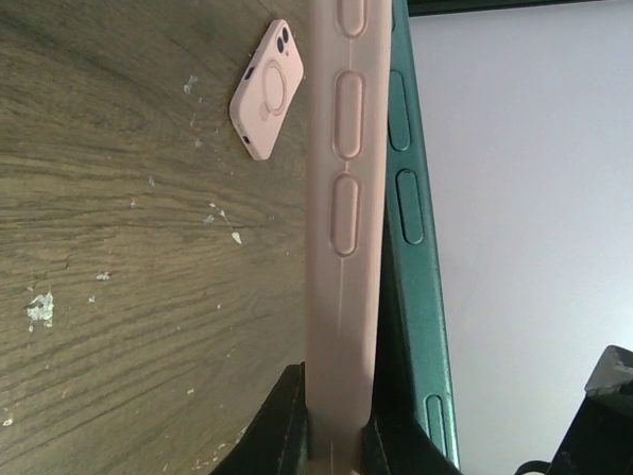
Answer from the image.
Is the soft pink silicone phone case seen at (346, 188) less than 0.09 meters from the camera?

yes

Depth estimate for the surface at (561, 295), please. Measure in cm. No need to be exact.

around 73 centimeters

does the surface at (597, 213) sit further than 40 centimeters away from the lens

yes

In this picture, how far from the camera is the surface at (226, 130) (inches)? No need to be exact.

around 15 inches

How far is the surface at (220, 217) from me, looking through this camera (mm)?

around 391 millimeters

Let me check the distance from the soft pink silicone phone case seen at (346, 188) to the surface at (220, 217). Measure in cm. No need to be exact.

around 34 centimeters

